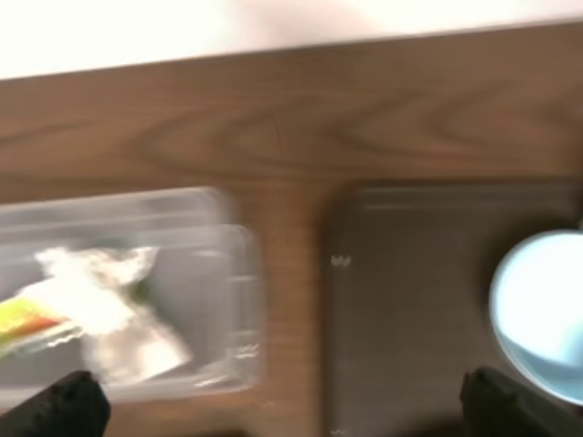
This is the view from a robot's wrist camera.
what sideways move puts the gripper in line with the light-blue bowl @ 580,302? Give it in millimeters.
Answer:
My estimate is 231 mm to the right.
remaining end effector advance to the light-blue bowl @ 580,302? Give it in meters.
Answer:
0.221 m along the approach axis.
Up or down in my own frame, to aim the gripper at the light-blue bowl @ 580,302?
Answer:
Move down.
